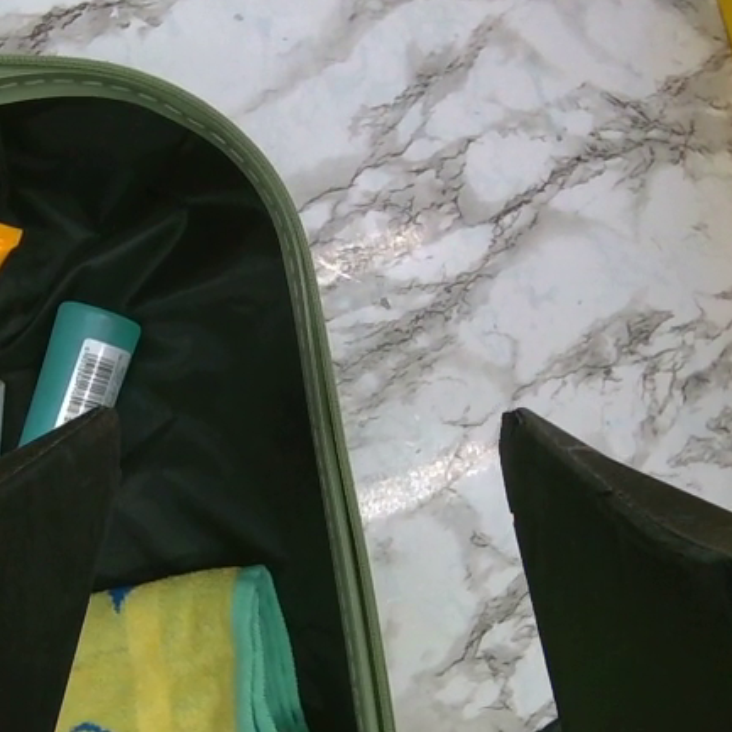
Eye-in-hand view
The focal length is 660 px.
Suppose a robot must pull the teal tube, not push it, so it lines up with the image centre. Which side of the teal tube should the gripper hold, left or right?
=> right
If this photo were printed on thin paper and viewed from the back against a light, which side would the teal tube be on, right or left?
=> right
